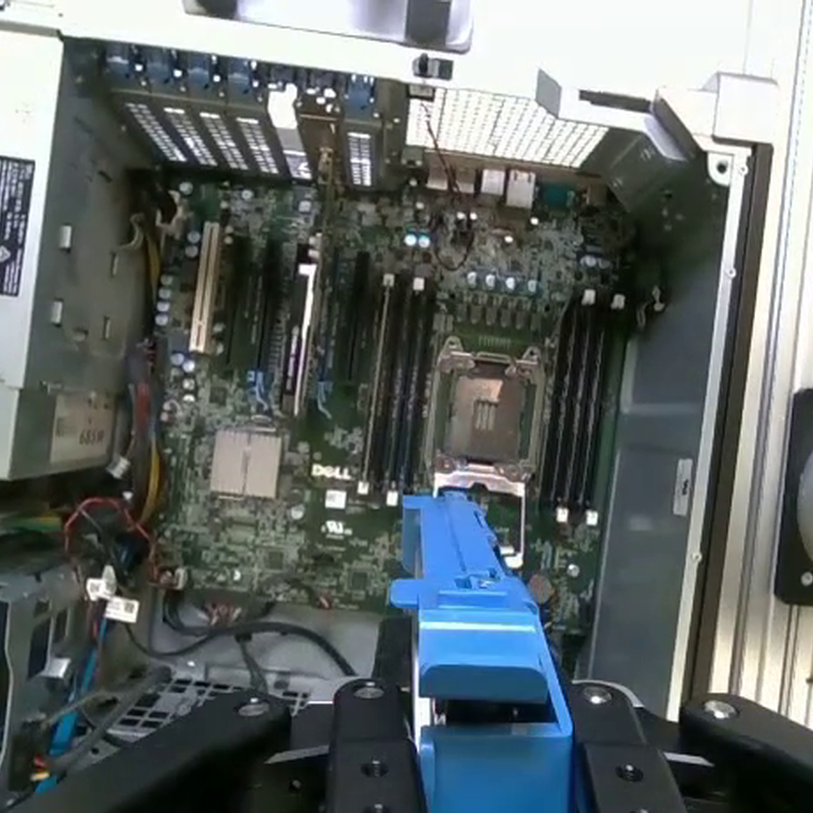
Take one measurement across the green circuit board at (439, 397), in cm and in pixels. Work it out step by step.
True size ≈ 30.6 cm
Edges: (164, 371), (614, 414)
Apparent size = √((614 − 164)² + (414 − 371)²) = 452 px
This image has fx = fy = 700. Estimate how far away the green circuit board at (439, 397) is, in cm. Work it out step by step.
Distance from the camera = focal length × true size ÷ apparent size = 700 × 30.6 ÷ 452 = 47.4 cm
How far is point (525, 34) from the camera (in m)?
0.512
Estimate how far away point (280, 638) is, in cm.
48.9
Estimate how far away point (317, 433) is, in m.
0.478
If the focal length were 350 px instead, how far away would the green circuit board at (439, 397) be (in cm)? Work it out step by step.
Distance from the camera = focal length × true size ÷ apparent size = 350 × 30.6 ÷ 452 = 23.7 cm
